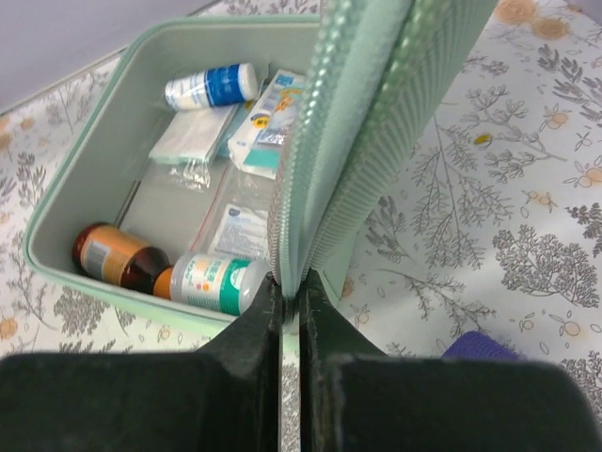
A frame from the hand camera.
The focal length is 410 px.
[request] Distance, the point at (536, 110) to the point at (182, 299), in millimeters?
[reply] 323 millimeters
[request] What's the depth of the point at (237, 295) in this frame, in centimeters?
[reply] 27.4 centimeters
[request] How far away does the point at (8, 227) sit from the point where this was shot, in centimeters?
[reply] 41.7 centimeters
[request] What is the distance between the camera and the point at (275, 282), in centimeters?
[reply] 12.9 centimeters
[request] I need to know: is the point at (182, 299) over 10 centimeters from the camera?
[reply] yes
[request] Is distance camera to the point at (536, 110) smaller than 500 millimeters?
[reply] yes
